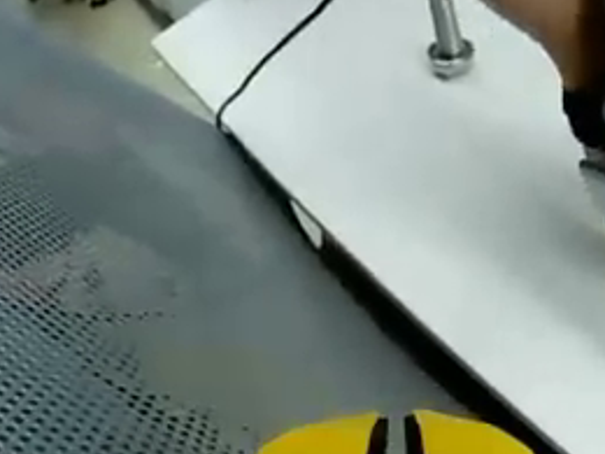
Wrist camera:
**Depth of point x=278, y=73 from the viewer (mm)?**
~445 mm

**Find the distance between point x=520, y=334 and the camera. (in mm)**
~231 mm

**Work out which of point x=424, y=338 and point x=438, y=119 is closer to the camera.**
Point x=424, y=338

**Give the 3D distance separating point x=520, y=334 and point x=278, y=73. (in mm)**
~322 mm

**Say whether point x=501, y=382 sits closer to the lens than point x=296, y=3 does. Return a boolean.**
True

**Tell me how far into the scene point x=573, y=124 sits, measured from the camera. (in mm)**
~160 mm

